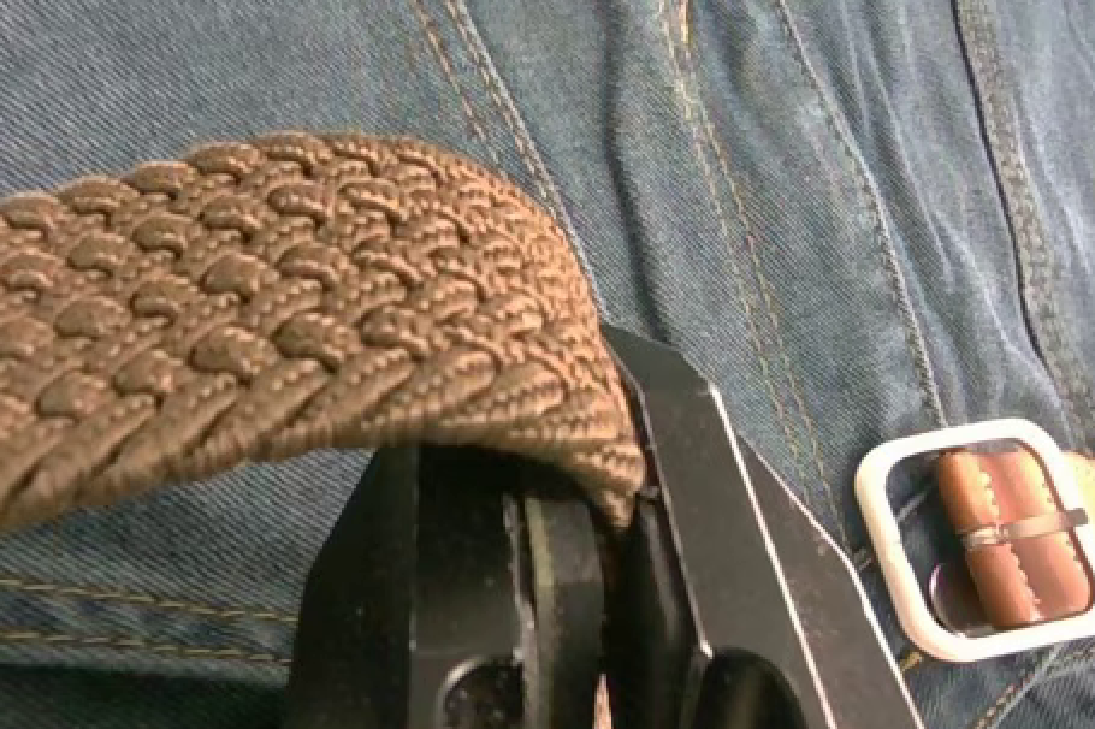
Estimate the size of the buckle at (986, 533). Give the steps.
True size ≈ 4.5 cm
Endpoints: (955, 427), (1021, 651)
Size in pixels = √((1021 − 955)² + (651 − 427)²) = 234 px
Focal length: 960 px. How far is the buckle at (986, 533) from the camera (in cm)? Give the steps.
Distance = focal length × true size ÷ size in pixels = 960 × 4.5 ÷ 234 = 18.5 cm
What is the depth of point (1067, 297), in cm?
25.1
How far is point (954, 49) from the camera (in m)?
0.26
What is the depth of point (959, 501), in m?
0.19
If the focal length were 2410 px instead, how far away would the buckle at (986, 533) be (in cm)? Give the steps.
Distance = focal length × true size ÷ size in pixels = 2410 × 4.5 ÷ 234 = 46.3 cm
